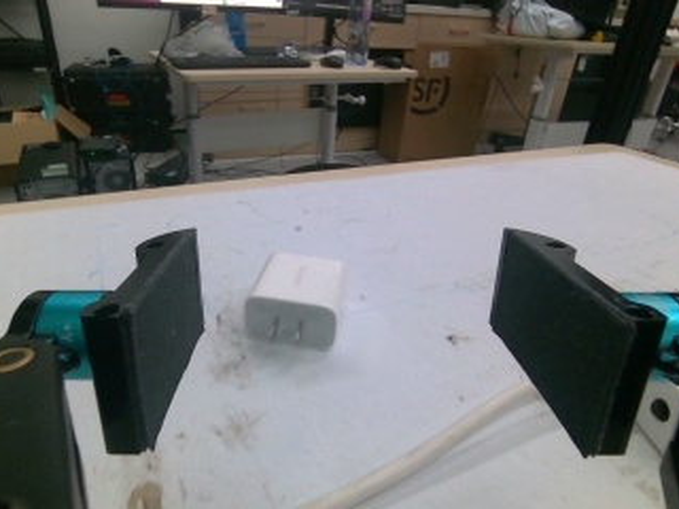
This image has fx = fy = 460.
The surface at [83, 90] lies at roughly 2277 mm from the camera.
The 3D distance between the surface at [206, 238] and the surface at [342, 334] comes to 140 mm.
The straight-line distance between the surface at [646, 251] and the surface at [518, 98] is 2550 mm.
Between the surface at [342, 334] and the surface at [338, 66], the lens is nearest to the surface at [342, 334].
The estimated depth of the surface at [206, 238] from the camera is 333 mm.
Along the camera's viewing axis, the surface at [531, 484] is 181 mm out.
